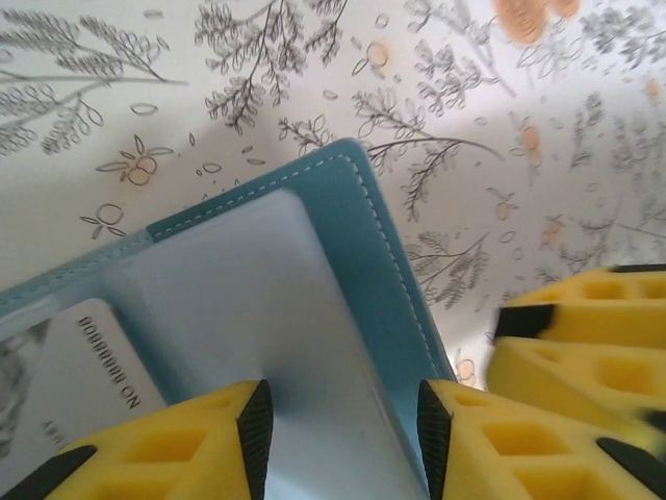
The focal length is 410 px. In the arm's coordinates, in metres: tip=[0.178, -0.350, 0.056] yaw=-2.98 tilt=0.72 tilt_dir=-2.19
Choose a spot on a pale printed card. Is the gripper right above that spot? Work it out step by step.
Pale printed card: pixel (73, 370)
Where the gripper would land: (344, 399)
Error right in the picture ~ -0.054 m
Error up in the picture ~ 0.008 m
Picture right, in the arm's axes = (cos(yaw), sin(yaw)) = (cos(-2.98), sin(-2.98)) = (-0.987, -0.161)
Picture up, in the arm's axes = (-sin(yaw), cos(yaw)) = (0.161, -0.987)
Move = error right * picture right + error up * picture up = -0.054 * (-0.987, -0.161) + 0.008 * (0.161, -0.987) = (0.055, 0.001) m
Goal = tip + move = (0.178, -0.350) + (0.055, 0.001) = (0.233, -0.349) m
Distance to move = sqrt(0.055**2 + 0.001**2) = 0.055 m
Lined up (within 0.02 m)? 0.055 >= 0.02, so no
